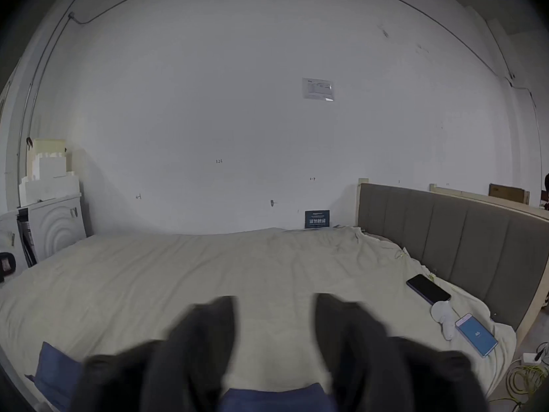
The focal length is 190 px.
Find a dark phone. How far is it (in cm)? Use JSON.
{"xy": [420, 284], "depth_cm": 48.0}
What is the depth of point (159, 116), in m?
1.028
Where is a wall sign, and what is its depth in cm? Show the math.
Position in the image: (315, 219)
Edge pixels: (305, 219), (329, 218)
Size in the image = sqrt((329 - 305)^2 + (219 - 218)^2) = 24 px
Actual size ≈ 17.1 cm
Depth = focal length * actual size / size in the image = 190 * 17.1 / 24 = 135.4 cm
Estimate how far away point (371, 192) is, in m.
1.008
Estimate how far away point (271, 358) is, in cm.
31.9
